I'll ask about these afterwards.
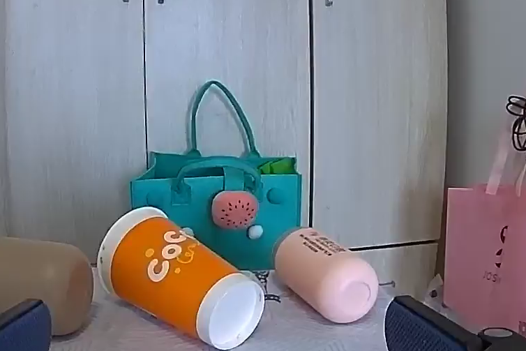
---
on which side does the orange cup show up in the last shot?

left

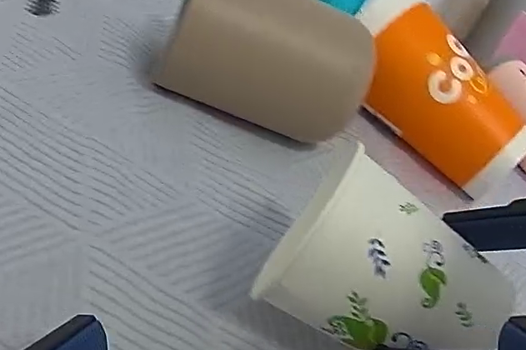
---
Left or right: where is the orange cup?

right

